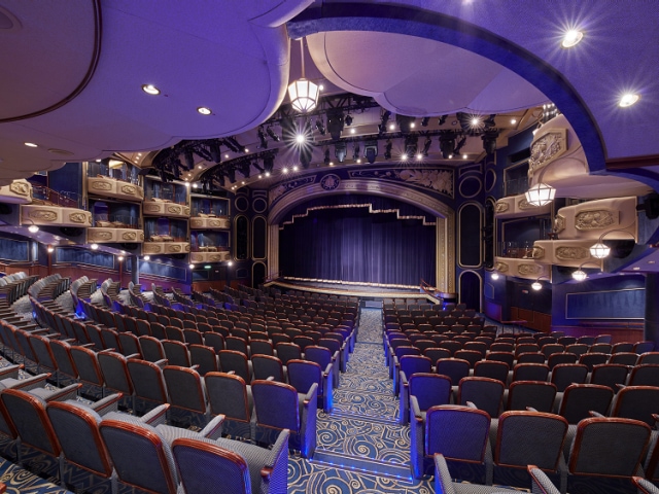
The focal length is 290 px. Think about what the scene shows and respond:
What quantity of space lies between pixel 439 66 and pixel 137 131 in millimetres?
3839

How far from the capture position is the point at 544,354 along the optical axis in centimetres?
526

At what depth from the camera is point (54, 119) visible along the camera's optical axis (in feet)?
10.3

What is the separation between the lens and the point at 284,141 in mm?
10789

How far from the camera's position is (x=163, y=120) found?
3.24m

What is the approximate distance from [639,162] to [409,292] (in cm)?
1444

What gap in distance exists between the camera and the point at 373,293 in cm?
1717

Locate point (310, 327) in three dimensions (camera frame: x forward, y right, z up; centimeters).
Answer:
(720, -48, -203)

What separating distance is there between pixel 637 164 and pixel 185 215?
18.6 meters

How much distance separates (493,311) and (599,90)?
13.0m

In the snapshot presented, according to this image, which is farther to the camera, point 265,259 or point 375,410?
point 265,259

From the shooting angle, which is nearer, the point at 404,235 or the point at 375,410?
the point at 375,410

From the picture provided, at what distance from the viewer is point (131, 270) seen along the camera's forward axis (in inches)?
663

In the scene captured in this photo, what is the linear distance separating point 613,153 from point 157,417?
539 cm

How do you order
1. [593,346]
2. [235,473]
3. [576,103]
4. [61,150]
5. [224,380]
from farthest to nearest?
[593,346] > [61,150] > [224,380] > [576,103] > [235,473]

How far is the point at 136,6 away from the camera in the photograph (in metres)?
1.72

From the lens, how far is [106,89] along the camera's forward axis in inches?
100

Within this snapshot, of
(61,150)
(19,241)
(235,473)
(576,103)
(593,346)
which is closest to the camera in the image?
(235,473)

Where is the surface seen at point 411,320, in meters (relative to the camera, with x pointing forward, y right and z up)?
(8.80, 2.51, -2.26)

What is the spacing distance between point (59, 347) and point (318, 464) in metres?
4.11

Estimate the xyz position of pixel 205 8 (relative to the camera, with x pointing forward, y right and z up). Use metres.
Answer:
(1.72, -0.75, 1.43)

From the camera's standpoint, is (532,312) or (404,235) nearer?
(532,312)

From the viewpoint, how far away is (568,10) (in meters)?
1.92
